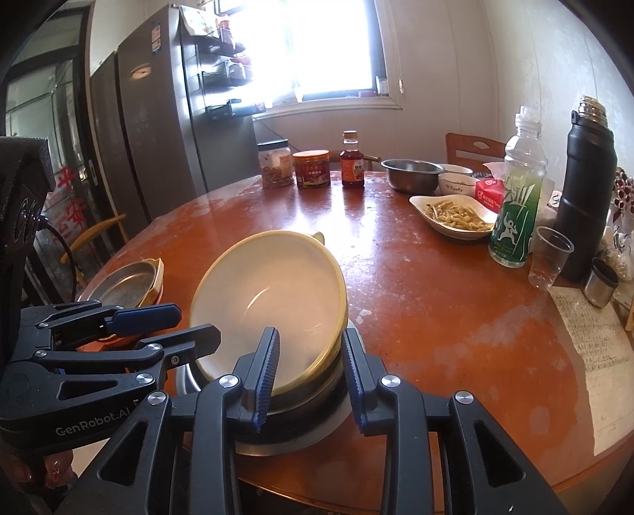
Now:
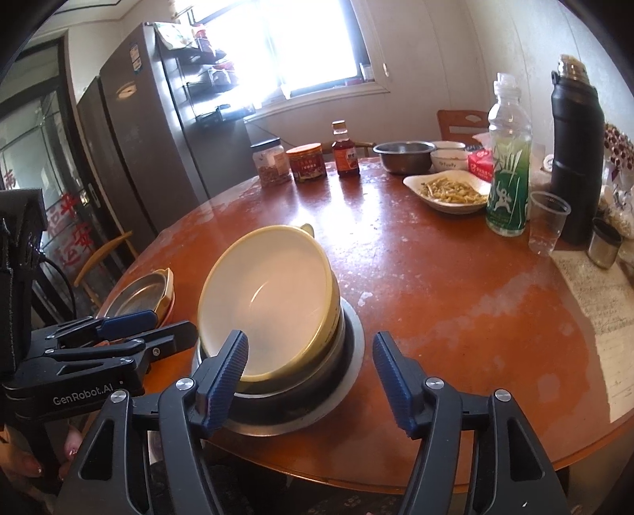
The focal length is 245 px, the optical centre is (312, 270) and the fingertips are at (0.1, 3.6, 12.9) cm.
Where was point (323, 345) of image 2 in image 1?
[329, 363]
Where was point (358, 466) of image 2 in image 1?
[348, 491]
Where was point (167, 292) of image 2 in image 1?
[156, 283]
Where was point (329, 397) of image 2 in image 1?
[325, 422]
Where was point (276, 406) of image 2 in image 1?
[274, 425]
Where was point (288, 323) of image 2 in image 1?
[287, 335]
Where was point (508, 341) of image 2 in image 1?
[505, 372]
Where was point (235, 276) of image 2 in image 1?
[233, 278]
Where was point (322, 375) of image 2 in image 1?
[322, 397]
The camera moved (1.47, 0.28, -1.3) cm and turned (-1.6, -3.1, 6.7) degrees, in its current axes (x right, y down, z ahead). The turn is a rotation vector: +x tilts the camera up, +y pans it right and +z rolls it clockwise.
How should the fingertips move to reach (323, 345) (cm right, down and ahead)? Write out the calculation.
Match in image 1: (329, 363)
Lens distortion: small
Without the rotation = (329, 363) rotated by (1.6, 3.1, -6.7) degrees = (352, 352)
Disparity in x = 352 - 323 = 29 px
Pixels from centre = 352 - 312 = 40 px
Depth = (focal length · move right - pixels from centre · move ahead) / disparity = (245 · 1.47 - 40 · (-1.3)) / 29 = (360.15 - (-52)) / 29 = 412.15 / 29 = 14.2 cm
Right of the camera ≈ 0.6 cm
Down from the camera ≈ 4.5 cm
From the fingertips = (right, down, depth) - fingertips = (0.6, 4.5, 14.2) - (0.1, 3.6, 12.9) = (0.5, 0.9, 1.3) cm
If I closed now, would that point be between the fingertips? maybe
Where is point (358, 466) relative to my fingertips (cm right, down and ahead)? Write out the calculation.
Match in image 1: (348, 491)
Lens distortion: too large to triangulate
Estimated depth ≈ 13.0 cm
Right of the camera ≈ 3.2 cm
Down from the camera ≈ 13.8 cm
From the fingertips = (right, down, depth) - fingertips = (3.2, 13.8, 13.0) - (0.1, 3.6, 12.9) = (3.1, 10.2, 0.1) cm
If I closed now, would that point be between the fingertips? no
